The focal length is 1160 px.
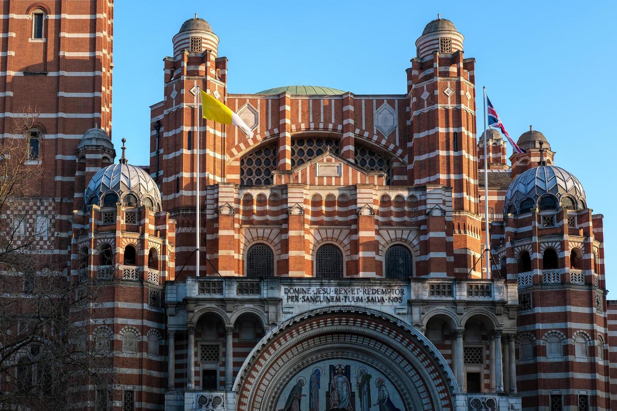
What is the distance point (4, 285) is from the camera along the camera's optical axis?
41812mm

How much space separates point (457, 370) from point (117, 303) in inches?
648

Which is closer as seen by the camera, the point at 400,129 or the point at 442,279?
the point at 442,279

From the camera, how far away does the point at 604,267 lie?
6003cm

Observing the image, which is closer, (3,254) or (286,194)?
(3,254)

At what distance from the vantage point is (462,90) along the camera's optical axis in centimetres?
6425

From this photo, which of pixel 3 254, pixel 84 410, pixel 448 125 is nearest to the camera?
pixel 3 254

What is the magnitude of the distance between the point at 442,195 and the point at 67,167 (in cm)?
2078

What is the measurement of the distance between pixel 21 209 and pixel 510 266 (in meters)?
24.5

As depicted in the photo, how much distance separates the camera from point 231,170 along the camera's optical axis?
214 ft

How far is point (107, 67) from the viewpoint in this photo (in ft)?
222

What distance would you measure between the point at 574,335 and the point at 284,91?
73.7 feet

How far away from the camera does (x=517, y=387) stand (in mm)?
57406

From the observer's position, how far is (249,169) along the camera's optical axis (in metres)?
66.1

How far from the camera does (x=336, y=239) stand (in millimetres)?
61000

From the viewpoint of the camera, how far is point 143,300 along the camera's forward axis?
5631cm

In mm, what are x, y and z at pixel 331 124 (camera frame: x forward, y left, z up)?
(66375, -1333, 4623)

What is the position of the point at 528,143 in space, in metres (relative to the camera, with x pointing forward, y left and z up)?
(76.94, -14.57, 4.11)

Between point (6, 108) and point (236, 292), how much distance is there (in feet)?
63.4

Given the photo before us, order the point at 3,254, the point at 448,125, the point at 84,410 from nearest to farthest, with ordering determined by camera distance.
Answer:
the point at 3,254
the point at 84,410
the point at 448,125

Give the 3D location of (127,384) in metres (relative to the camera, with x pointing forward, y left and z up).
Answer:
(54.53, 8.49, -8.43)

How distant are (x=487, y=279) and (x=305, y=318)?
9.01 metres

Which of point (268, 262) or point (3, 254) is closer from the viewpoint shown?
point (3, 254)
